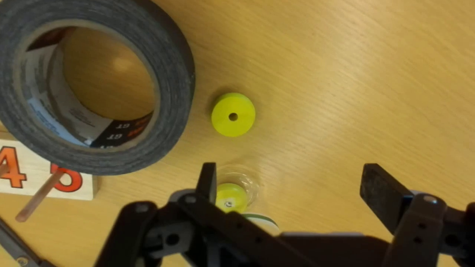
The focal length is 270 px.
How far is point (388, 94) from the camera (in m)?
0.230
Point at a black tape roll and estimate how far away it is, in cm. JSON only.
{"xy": [37, 20], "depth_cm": 14.5}
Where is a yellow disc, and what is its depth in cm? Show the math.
Position in the image: (233, 115)
Endpoints: (225, 135), (242, 94)
Span in the image = sqrt((242 - 225)^2 + (135 - 94)^2) = 44 px
Actual span: about 3.7 cm
Distance = focal length * actual span / span in the image = 270 * 3.7 / 44 = 22.7 cm
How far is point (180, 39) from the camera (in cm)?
17.8
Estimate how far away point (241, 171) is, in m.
0.257
